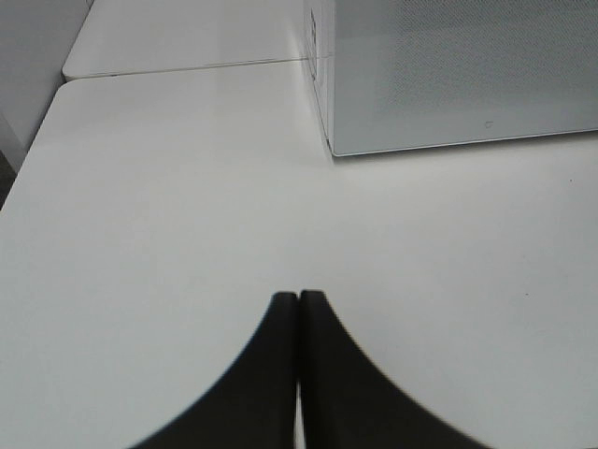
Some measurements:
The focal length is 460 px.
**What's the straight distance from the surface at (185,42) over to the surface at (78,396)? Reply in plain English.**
From the surface at (185,42) to the surface at (78,396) it is 49.5 cm.

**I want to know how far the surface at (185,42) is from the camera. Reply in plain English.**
From the viewpoint of this photo, the surface at (185,42) is 66.4 cm away.

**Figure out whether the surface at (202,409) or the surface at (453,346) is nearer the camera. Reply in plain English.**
Depth-wise, of the surface at (453,346) and the surface at (202,409), the nearer is the surface at (202,409).

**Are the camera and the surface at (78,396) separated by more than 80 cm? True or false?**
false

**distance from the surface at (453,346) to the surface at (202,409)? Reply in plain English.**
A straight line from the surface at (453,346) to the surface at (202,409) would be 31.1 cm long.

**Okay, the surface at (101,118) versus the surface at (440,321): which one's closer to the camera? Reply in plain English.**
Looking at the surface at (101,118) and the surface at (440,321), the camera sits closer to the surface at (440,321).

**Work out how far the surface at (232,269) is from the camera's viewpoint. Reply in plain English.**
The surface at (232,269) appears at a camera distance of 39.8 cm.

